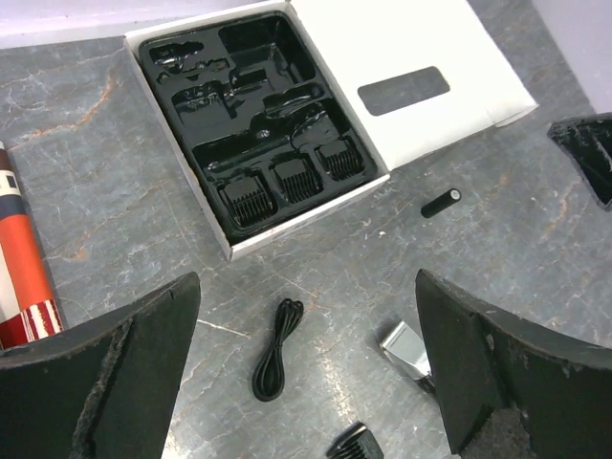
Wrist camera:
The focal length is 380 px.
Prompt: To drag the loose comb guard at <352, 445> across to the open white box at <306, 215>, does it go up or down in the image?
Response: up

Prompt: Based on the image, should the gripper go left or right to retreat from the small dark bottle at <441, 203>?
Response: left

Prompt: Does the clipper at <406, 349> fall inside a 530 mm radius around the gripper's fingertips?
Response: Yes.

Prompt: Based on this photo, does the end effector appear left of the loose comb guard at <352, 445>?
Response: Yes.

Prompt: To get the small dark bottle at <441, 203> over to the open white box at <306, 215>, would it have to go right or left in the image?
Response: left

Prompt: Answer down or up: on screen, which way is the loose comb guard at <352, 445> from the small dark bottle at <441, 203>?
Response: down

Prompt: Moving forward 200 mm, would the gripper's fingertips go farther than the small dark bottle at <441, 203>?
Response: No.

